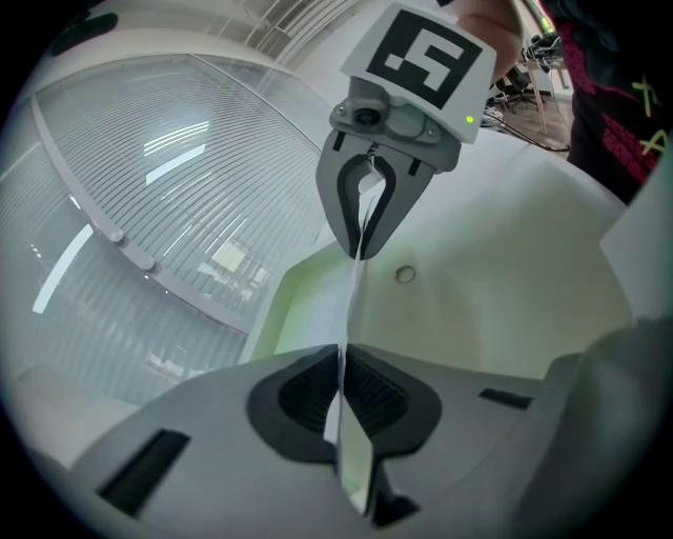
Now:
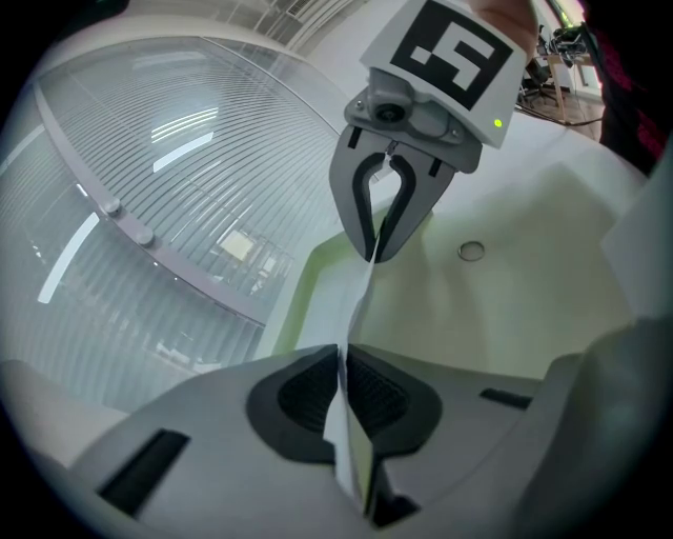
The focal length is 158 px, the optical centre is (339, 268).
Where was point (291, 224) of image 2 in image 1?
[274, 243]
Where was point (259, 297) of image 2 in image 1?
[244, 311]
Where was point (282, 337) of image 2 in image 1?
[261, 346]
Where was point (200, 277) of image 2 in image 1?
[192, 295]
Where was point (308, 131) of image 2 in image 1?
[292, 148]
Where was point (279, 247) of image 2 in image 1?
[262, 265]
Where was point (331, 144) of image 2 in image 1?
[315, 160]
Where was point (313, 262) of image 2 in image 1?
[288, 281]
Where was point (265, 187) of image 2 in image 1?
[249, 209]
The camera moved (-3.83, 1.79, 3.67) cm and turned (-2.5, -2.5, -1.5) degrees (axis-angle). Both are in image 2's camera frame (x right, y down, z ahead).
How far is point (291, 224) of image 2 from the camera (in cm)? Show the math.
In image 1: (274, 243)
Lens distortion: small
Without the rotation = (274, 243) rotated by (2.5, 2.5, 1.5) degrees = (282, 235)
Parallax in y = 235 - 224 = 11 px
Pixels from centre = 235 - 268 = -33 px
Depth = (focal length · move down - pixels from centre · move ahead) / parallax = (158 · 1.79 - (-33) · 3.67) / 11 = (282.82 - (-121.11)) / 11 = 403.93 / 11 = 36.7 cm
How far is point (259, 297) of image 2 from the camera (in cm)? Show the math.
In image 1: (244, 311)
Lens distortion: too large to triangulate
Estimated depth ≈ 27.1 cm
